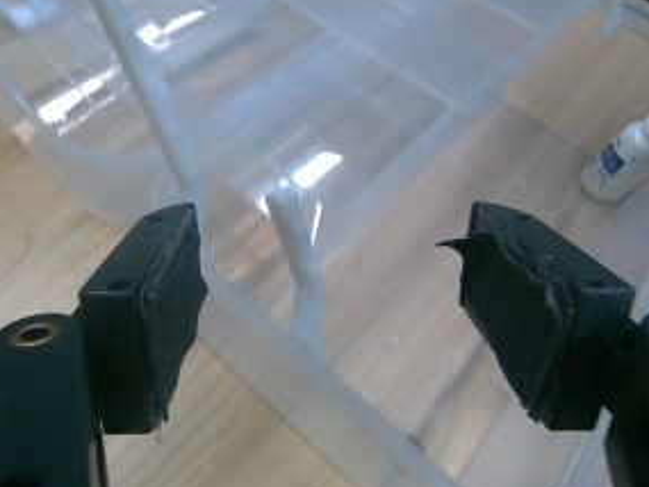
Q: Now determine: the point at (615, 317) or the single small white dropper bottle near (631, 146), which is farther from the camera?
A: the single small white dropper bottle near (631, 146)
Q: Say the depth of the point at (415, 403). Use cm.
A: 26.6 centimetres
Q: is the point at (363, 383) more distant from the lens than the point at (360, 44)
A: no
